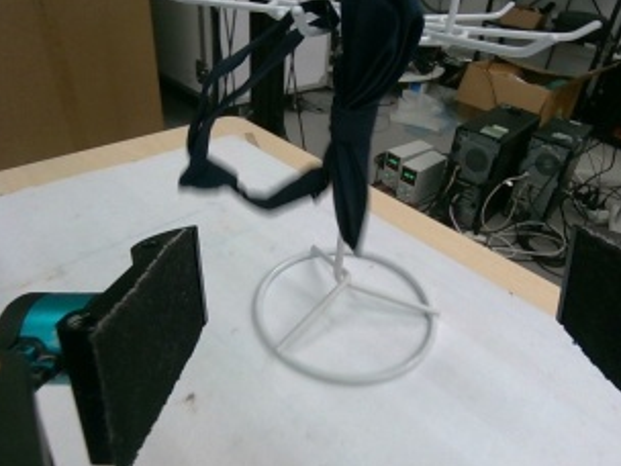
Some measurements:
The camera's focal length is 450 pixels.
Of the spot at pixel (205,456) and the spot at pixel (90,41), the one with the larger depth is the spot at pixel (90,41).
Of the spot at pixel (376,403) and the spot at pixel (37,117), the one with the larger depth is the spot at pixel (37,117).
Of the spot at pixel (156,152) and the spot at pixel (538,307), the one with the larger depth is the spot at pixel (156,152).
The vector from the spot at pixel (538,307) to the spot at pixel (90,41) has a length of 180.8 cm.
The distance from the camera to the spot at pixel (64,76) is 167.1 cm.
